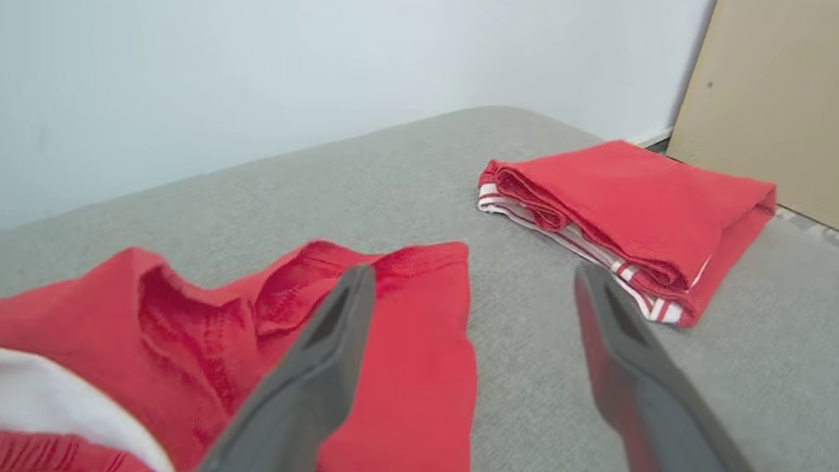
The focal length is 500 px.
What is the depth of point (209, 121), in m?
0.512
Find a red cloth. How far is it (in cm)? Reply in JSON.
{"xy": [662, 220], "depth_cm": 33.4}
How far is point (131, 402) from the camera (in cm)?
17.3
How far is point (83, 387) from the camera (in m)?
0.168
